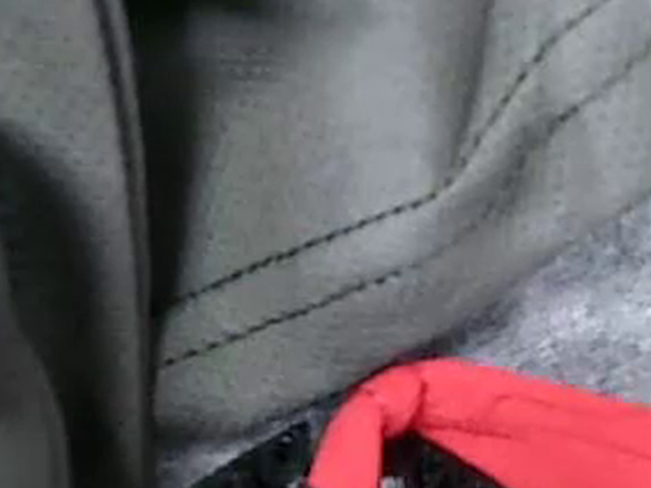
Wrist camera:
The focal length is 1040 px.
Which one is deeper in the image, the spot at pixel (x=571, y=334) or the spot at pixel (x=136, y=302)? the spot at pixel (x=571, y=334)
how far apart the spot at pixel (x=123, y=210) and the spot at pixel (x=571, y=334) 2.1 inches
Tell me if the spot at pixel (x=256, y=116) is nearer to the camera than 2 inches. Write 1 for yes and 0 for no. 0
What is the depth value of the spot at pixel (x=196, y=102)? 4.0 inches
Check whether the distance from the camera to the spot at pixel (x=256, y=298) exceeds 2.9 inches. Write 1 for yes and 0 for no. 1
In three-dimensional space, how far apart are the spot at pixel (x=136, y=302) and the spot at pixel (x=256, y=116)? 0.8 inches
Estimate how far from the lens the spot at pixel (x=261, y=107) is. 3.9 inches
